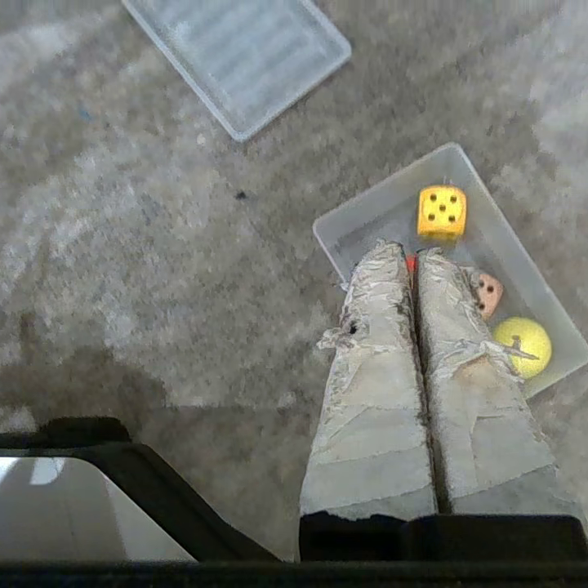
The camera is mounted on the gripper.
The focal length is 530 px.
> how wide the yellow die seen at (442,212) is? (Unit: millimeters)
53 mm.
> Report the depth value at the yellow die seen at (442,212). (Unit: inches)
22.6 in.
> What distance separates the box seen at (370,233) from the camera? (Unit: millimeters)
629 mm.
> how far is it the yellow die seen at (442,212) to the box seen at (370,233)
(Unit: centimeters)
9.7 cm.
